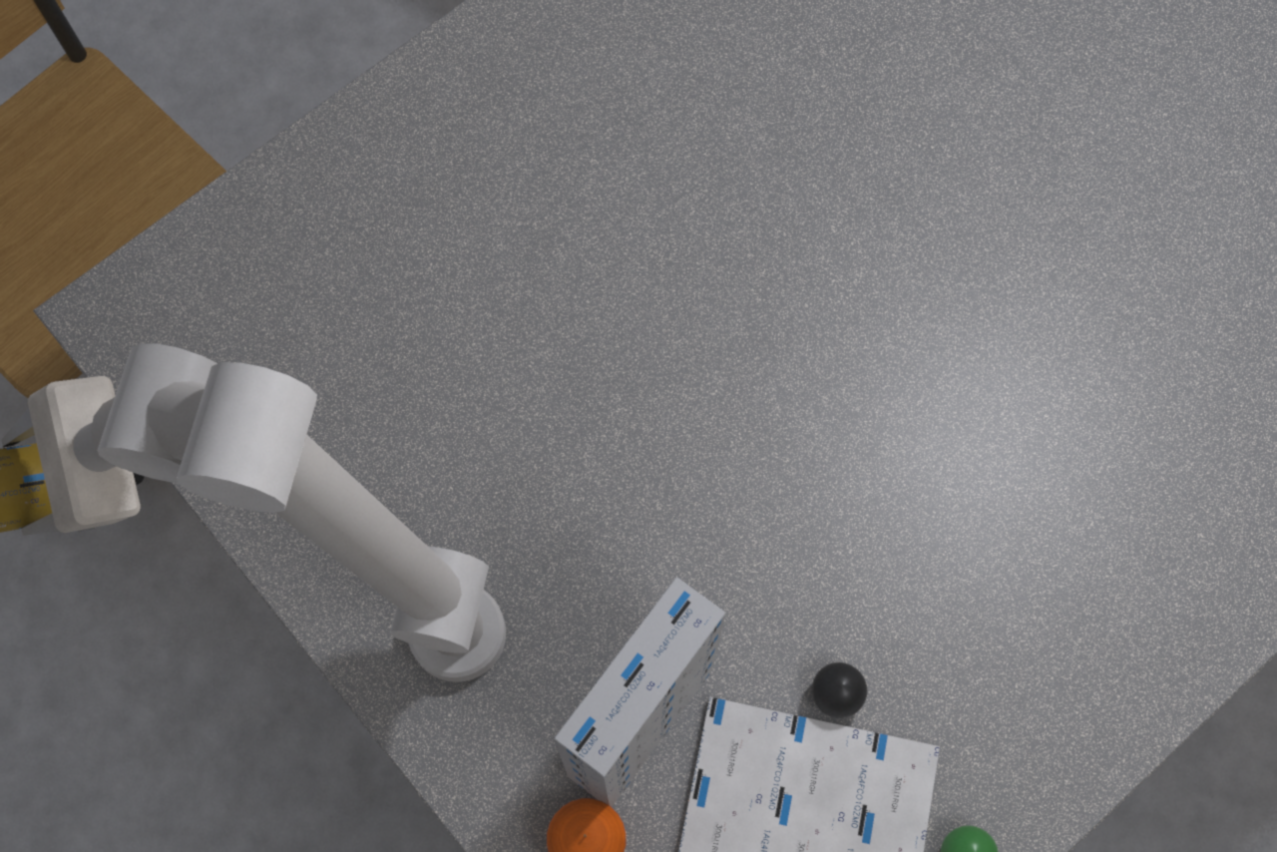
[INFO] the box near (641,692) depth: 4.5 feet.
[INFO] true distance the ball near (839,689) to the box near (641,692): 1.0 feet.
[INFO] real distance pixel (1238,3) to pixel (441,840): 5.5 feet.
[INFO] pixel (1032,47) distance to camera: 6.3 feet.
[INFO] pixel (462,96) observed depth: 6.2 feet.
